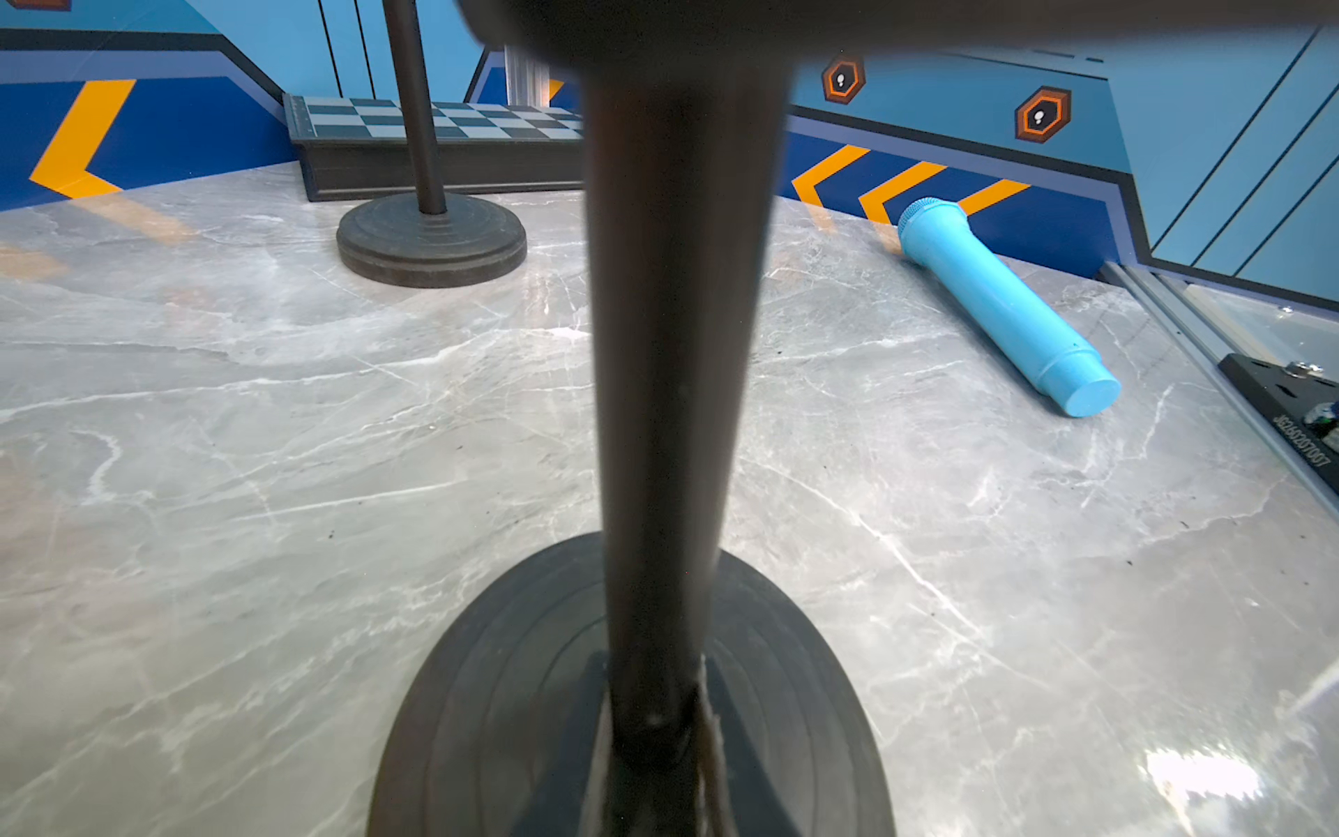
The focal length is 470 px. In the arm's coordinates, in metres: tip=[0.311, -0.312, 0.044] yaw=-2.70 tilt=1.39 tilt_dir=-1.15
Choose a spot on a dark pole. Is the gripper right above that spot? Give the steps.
Dark pole: pixel (415, 106)
Spot straight below the gripper: (656, 675)
Offset right in the picture ≈ -0.143 m
Offset up in the picture ≈ 0.263 m
Picture right, in the arm's axes = (cos(yaw), sin(yaw)) = (cos(-2.70), sin(-2.70)) = (-0.904, -0.427)
Picture up, in the arm's axes = (-sin(yaw), cos(yaw)) = (0.427, -0.904)
Move = offset right × picture right + offset up × picture up = -0.143 × (-0.904, -0.427) + 0.263 × (0.427, -0.904) = (0.242, -0.177) m
New position = tip + move = (0.311, -0.312) + (0.242, -0.177) = (0.553, -0.489) m
Length of the move = √(0.242² + (-0.177)²) = 0.300 m
Lined up (within 0.02 m)? 0.300 ≥ 0.02, so no
